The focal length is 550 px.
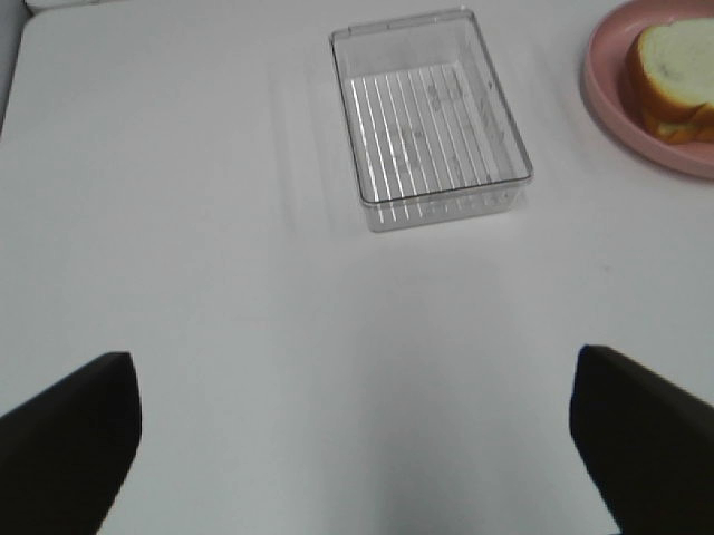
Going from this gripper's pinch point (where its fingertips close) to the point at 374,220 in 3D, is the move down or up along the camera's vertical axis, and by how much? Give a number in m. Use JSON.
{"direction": "up", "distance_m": 0.050}

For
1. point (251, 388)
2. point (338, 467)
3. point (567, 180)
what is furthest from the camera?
point (567, 180)

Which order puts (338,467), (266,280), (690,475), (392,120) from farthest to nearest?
1. (392,120)
2. (266,280)
3. (338,467)
4. (690,475)

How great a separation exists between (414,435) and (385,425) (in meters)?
0.020

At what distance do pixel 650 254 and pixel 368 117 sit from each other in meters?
0.264

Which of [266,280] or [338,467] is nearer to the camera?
[338,467]

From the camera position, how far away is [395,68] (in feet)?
1.772

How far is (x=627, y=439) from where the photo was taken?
101 millimetres

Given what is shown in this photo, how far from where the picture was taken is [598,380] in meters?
0.110

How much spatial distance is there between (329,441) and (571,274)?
0.726ft

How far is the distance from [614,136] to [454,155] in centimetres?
14.2

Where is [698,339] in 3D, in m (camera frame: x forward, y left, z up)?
(0.398, -0.246, -0.069)

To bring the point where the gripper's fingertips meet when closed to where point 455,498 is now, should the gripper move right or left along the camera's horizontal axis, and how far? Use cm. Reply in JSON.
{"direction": "right", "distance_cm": 6.4}

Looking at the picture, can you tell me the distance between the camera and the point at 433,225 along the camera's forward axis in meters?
0.453

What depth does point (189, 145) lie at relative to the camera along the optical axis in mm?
506

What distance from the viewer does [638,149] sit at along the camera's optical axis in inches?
18.37

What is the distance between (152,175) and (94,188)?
0.165 ft

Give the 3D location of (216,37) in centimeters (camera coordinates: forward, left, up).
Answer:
(57.2, 14.2, 21.3)

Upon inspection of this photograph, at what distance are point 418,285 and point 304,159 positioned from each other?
0.158 metres

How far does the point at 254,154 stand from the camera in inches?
19.59

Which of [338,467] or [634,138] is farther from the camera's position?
[634,138]

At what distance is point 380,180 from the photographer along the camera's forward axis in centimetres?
47.7

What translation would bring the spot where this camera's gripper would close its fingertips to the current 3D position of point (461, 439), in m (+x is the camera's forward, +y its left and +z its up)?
(0.249, -0.071, -0.100)

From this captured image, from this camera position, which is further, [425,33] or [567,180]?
[425,33]

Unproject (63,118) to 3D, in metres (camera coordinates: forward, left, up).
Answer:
(0.528, 0.277, 0.118)

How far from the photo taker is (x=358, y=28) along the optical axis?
0.500 m

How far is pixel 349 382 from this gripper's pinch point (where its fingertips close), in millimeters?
279
